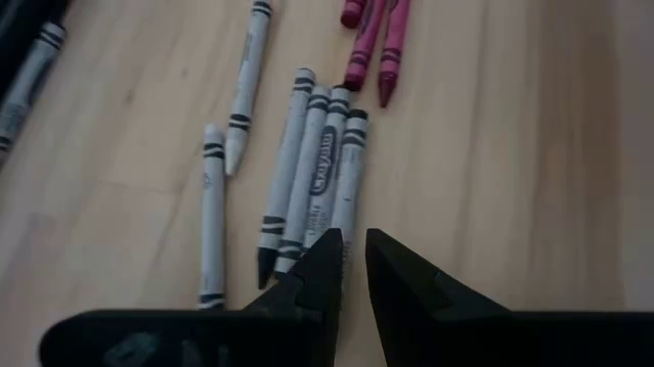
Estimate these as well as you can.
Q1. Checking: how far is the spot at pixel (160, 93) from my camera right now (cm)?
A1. around 16 cm

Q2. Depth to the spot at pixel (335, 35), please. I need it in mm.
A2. around 153 mm

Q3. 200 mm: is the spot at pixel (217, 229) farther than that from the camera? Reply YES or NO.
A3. NO

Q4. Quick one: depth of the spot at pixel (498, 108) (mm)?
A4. around 130 mm

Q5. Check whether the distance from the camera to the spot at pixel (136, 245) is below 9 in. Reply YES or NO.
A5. YES

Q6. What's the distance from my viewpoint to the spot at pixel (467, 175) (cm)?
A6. around 12 cm

